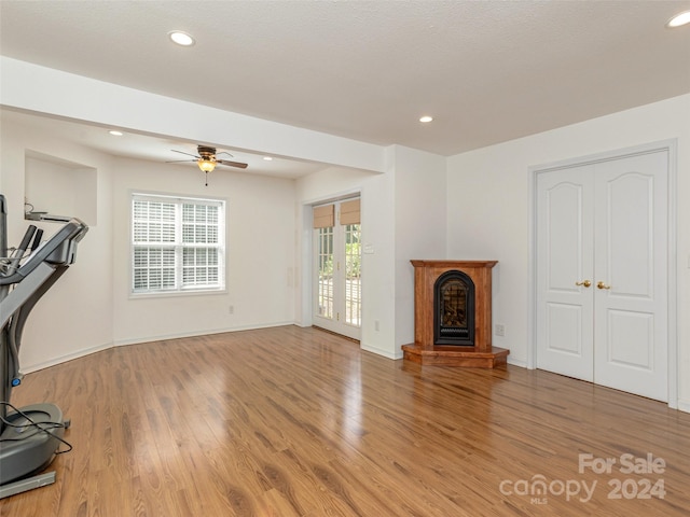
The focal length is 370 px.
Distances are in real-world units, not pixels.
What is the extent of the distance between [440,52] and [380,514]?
2.76 meters

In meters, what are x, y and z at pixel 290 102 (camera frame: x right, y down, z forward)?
(-0.48, -1.39, 3.30)

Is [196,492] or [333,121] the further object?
[333,121]

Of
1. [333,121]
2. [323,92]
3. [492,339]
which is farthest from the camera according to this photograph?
[492,339]

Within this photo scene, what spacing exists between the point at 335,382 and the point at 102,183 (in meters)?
3.99

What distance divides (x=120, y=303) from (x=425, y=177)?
4.57 metres

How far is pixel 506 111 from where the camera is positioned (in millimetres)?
3479

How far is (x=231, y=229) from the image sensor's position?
6117 millimetres

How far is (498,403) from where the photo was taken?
10.6 feet

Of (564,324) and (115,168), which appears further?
(115,168)

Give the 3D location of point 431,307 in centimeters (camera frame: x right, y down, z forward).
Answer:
(106, 60, 451)

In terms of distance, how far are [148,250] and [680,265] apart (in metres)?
6.25

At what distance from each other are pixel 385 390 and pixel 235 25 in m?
3.14

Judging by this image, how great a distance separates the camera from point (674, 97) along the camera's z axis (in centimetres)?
315

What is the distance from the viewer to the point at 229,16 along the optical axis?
6.86ft

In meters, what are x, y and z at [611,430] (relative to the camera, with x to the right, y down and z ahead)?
(1.97, 1.27, 2.73)

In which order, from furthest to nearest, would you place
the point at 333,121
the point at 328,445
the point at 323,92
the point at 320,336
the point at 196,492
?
the point at 320,336
the point at 333,121
the point at 323,92
the point at 328,445
the point at 196,492

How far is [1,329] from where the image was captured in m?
2.07

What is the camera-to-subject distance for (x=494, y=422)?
2.85 meters

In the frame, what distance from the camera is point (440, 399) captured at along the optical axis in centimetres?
332

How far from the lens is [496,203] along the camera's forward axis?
4.56 meters

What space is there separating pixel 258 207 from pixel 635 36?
5280mm

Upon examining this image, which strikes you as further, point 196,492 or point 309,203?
point 309,203
